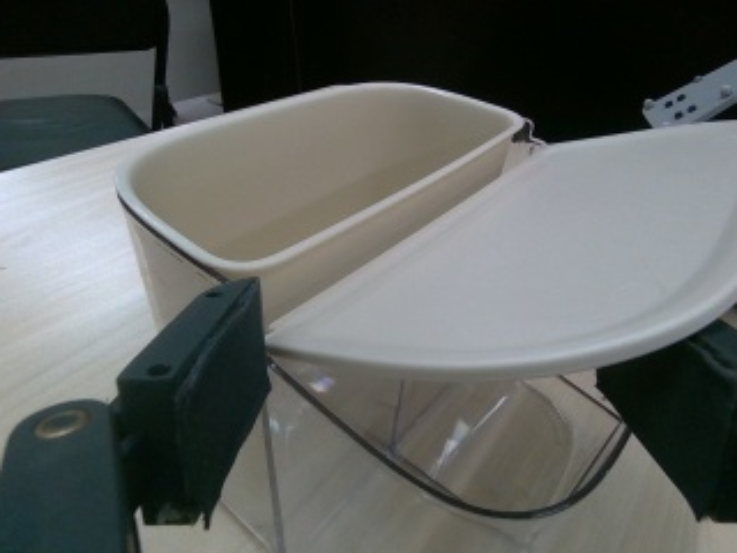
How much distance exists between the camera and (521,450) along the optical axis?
242 mm

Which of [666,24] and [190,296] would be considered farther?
[666,24]

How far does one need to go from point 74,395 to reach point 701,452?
0.263 m

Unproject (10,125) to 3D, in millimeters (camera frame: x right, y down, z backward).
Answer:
(-752, -317, -1067)

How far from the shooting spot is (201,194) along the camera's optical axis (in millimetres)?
177

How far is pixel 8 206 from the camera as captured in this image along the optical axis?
377 mm

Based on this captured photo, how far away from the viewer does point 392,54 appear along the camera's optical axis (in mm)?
1155

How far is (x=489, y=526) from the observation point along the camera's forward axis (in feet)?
0.689

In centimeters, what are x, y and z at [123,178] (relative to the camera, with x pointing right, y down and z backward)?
(-6.7, -2.7, -13.9)

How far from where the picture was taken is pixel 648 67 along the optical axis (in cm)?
78.4

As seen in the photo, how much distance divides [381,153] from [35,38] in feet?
2.971

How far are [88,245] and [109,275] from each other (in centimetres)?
4.2

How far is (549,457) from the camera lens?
24.0cm

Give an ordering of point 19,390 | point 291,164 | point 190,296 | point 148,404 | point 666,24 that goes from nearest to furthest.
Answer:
point 148,404 → point 190,296 → point 291,164 → point 19,390 → point 666,24

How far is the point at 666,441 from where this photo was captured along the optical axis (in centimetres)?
8.0

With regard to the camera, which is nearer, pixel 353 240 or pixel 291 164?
pixel 353 240

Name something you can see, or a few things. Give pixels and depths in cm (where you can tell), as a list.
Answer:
- lid (574, 247)
- bin (277, 197): 20.7 cm
